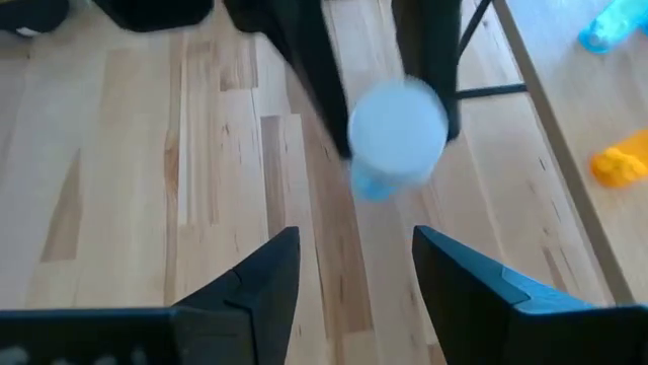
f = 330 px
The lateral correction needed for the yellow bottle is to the right.
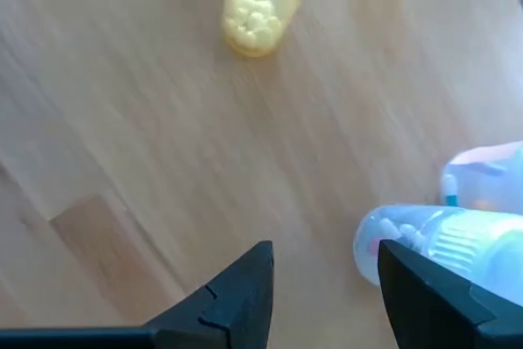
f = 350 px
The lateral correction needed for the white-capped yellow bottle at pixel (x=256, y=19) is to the left.
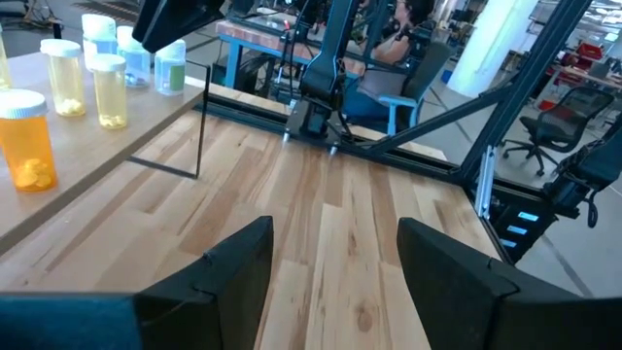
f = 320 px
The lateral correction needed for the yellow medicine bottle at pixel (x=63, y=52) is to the left.
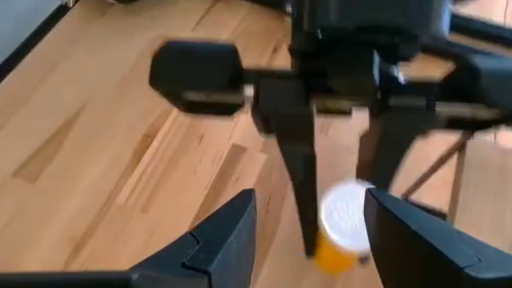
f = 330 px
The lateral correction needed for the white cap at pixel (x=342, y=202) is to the right.
